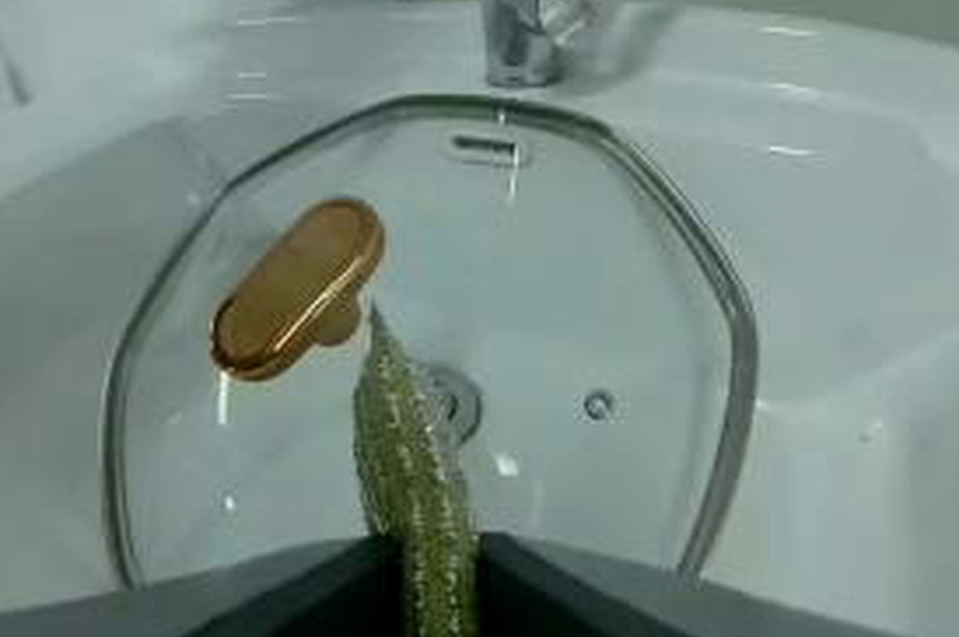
[INFO] the brown knob depth value: 17.1 cm
[INFO] the brown knob physical width: 4.1 cm
[INFO] the brown knob longest visible dimension: 7.2 cm
